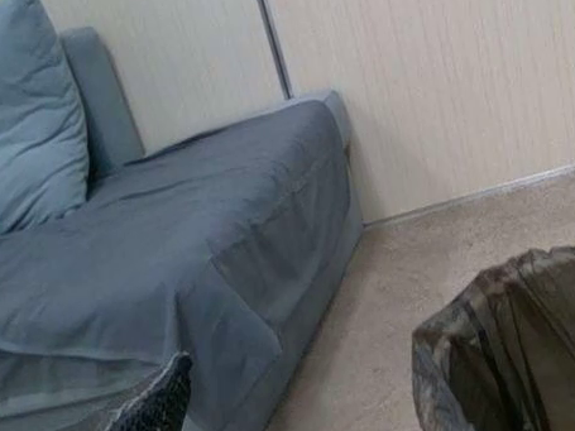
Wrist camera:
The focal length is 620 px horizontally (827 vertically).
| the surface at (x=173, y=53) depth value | 1.58 m |
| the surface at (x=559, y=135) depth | 1.35 m |
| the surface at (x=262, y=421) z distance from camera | 1.03 m |
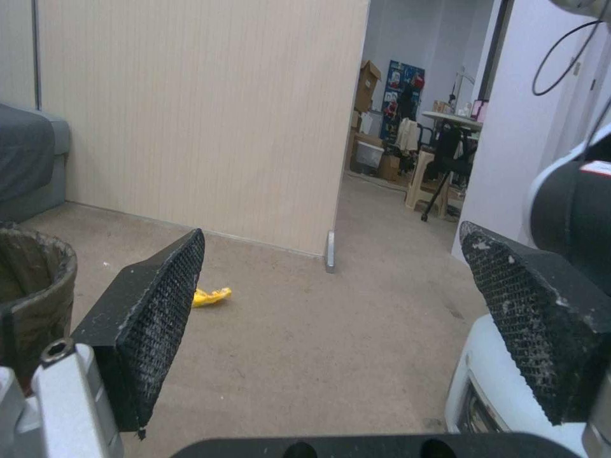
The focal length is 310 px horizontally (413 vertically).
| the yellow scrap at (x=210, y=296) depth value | 0.99 m |
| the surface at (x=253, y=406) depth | 0.71 m |
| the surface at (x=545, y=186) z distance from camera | 0.54 m |
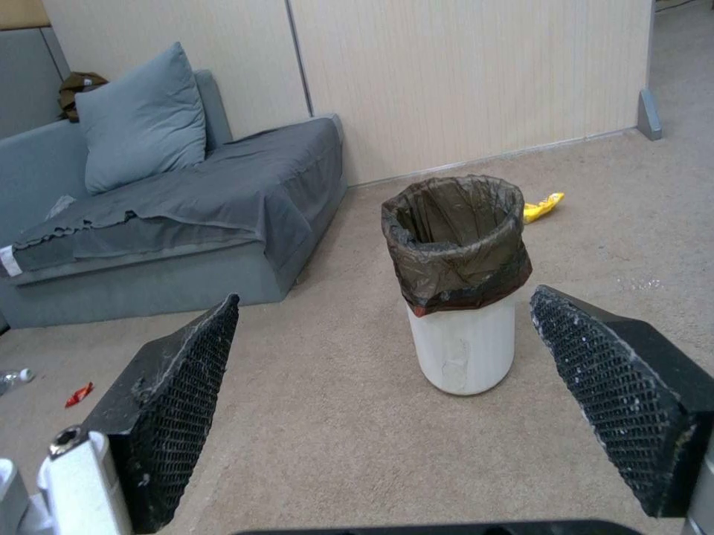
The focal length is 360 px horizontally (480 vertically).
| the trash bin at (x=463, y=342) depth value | 0.65 m |
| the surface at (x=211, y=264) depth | 1.18 m |
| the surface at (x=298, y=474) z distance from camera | 0.66 m |
